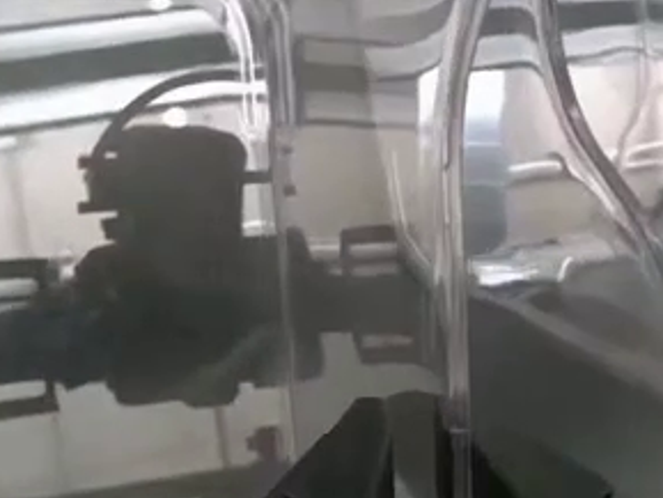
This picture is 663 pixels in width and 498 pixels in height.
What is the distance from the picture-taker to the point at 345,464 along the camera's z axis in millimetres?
80

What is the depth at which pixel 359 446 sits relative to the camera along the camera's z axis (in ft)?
0.281

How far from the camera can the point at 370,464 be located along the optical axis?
0.081 metres

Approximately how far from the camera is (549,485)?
7.3 cm

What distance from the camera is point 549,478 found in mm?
75

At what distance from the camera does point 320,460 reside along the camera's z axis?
0.267 feet
